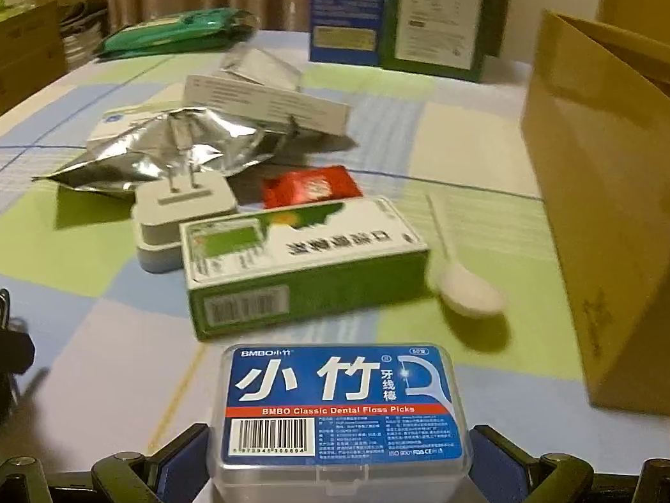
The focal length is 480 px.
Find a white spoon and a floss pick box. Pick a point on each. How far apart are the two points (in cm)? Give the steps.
White spoon: at (464, 278), depth ~ 23.2 cm
Floss pick box: at (343, 419), depth ~ 13.3 cm
Difference across the image ~ 7.7 cm
Depth difference = 23.2 - 13.3 = 9.9 cm
Distance = sqrt(difference across the image**2 + depth difference**2) = sqrt(7.7**2 + 9.9**2) = 12.5 cm
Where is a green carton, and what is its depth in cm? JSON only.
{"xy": [304, 266], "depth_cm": 20.8}
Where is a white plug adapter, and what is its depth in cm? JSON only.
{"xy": [166, 214], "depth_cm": 24.1}
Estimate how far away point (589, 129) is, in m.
0.223
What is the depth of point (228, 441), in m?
0.126
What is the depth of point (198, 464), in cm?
12.0
